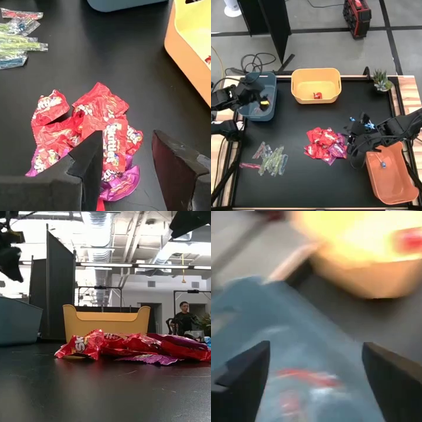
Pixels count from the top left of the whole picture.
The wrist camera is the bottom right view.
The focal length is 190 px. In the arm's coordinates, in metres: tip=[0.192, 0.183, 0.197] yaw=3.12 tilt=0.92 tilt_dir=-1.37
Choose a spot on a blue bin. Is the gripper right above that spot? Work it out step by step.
Blue bin: pixel (286, 322)
Spot straight below the gripper: (344, 397)
Gap right in the image ~ -0.076 m
Gap up in the image ~ 0.111 m
Image right, in the arm's axes = (cos(yaw), sin(yaw)) = (cos(3.12), sin(3.12)) = (-1.000, 0.022)
Image up, in the arm's axes = (-sin(yaw), cos(yaw)) = (-0.022, -1.000)
Move = gap right * image right + gap up * image up = -0.076 * (-1.000, 0.022) + 0.111 * (-0.022, -1.000) = (0.074, -0.113) m
Goal = tip + move = (0.192, 0.183) + (0.074, -0.113) = (0.266, 0.070) m
Distance to move = sqrt(0.074**2 + (-0.113)**2) = 0.135 m
Lined up (within 0.02 m)? 0.135 >= 0.02, so no
